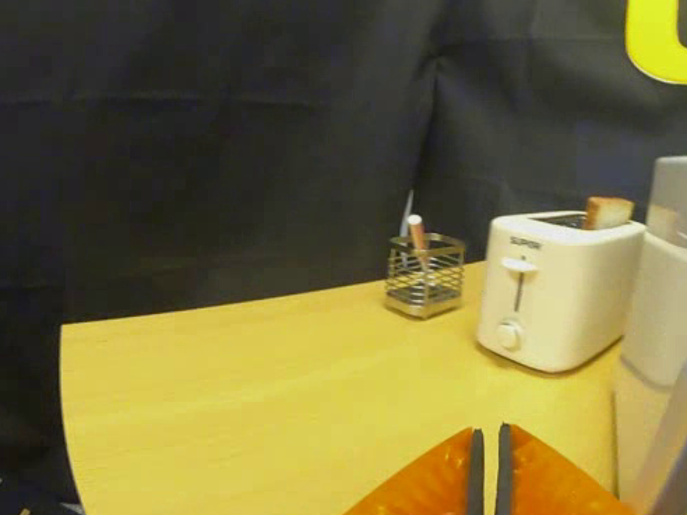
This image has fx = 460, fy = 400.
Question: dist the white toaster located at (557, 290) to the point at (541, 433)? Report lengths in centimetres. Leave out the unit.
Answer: 14.1

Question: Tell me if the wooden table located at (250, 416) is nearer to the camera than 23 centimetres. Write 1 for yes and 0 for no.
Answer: 0

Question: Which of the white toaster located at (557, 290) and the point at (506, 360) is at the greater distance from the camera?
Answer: point at (506, 360)

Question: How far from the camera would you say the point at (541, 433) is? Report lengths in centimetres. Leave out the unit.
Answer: 30.7

